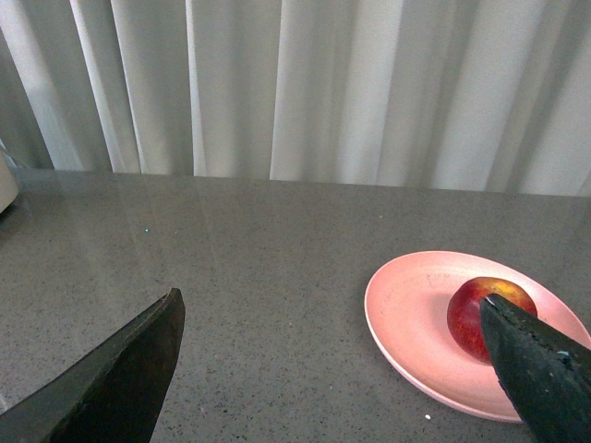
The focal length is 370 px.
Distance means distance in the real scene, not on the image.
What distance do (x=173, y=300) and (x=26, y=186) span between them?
80.4cm

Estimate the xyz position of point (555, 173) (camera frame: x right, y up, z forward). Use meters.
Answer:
(0.489, 0.101, 0.685)

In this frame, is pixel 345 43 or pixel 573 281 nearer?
pixel 573 281

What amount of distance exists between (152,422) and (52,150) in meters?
0.84

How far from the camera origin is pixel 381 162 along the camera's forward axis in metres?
0.70

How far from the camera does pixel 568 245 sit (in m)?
0.55

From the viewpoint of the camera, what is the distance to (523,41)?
0.56 metres

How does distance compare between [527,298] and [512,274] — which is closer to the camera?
[527,298]

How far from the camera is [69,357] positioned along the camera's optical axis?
375 millimetres

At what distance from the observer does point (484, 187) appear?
2.351 feet

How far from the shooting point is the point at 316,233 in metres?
0.57

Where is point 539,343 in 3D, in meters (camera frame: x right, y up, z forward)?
(0.052, -0.025, 0.078)

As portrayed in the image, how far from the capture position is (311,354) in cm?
37.9

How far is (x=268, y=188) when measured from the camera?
71.2cm

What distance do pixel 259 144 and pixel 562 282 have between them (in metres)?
0.54

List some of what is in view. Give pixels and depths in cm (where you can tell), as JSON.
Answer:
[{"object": "apple", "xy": [476, 308]}, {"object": "plate", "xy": [415, 314], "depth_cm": 42.3}]

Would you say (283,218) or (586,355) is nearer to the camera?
(586,355)

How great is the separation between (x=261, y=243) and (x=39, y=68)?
51.2cm
